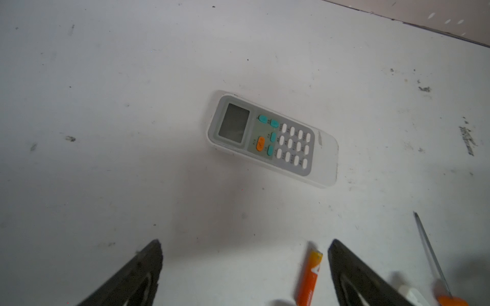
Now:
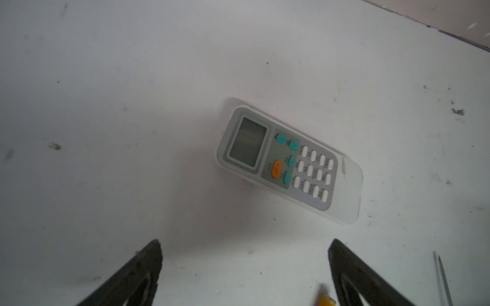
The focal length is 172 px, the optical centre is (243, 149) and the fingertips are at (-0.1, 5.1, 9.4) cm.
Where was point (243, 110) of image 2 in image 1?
[228, 98]
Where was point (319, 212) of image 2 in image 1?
[301, 178]
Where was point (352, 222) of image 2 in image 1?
[331, 184]
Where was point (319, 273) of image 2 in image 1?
[307, 233]
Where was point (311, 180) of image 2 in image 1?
[292, 151]
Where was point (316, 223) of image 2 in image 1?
[300, 190]
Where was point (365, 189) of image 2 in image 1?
[342, 158]
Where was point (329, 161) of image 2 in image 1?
[307, 135]
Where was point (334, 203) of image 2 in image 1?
[314, 169]
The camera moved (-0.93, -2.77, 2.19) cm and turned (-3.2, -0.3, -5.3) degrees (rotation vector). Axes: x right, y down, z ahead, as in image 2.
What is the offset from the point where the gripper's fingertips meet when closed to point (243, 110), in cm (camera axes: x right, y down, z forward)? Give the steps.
In image 1: (228, 98)
Lens distortion: small
Corrected for the turn = (228, 98) rotated by (3.2, 0.3, 5.3) degrees = (234, 86)
Disparity in y = 86 - 110 = -24 px
Pixels from centre = 86 - 149 = -63 px
Depth = (focal length * move down - pixels from centre * move ahead) / disparity = (172 * (-2.77) - (-63) * 2.19) / (-24) = (-476.44 - (-137.97)) / (-24) = -338.47 / (-24) = 14.1 cm
Right of the camera: about -0.1 cm
Down from the camera: about -2.9 cm
From the fingertips = (right, down, depth) - fingertips = (-0.1, -2.9, 14.1) - (-0.1, 5.1, 9.4) = (0.0, -8.0, 4.7) cm
Would the fingertips close on that exact spot? no
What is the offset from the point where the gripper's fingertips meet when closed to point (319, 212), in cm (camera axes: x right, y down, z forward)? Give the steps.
In image 1: (301, 178)
Lens distortion: small
Corrected for the turn = (301, 178) rotated by (3.2, 0.3, 5.3) degrees = (299, 173)
Disparity in y = 173 - 212 = -39 px
Pixels from centre = 173 - 149 = 24 px
Depth = (focal length * move down - pixels from centre * move ahead) / disparity = (172 * (-2.77) - 24 * 2.19) / (-39) = (-476.44 - 52.56) / (-39) = -529 / (-39) = 13.6 cm
Right of the camera: about 6.0 cm
Down from the camera: about 4.7 cm
From the fingertips = (right, down, depth) - fingertips = (6.0, 4.7, 13.6) - (-0.1, 5.1, 9.4) = (6.1, -0.4, 4.2) cm
Would the fingertips close on that exact spot? no
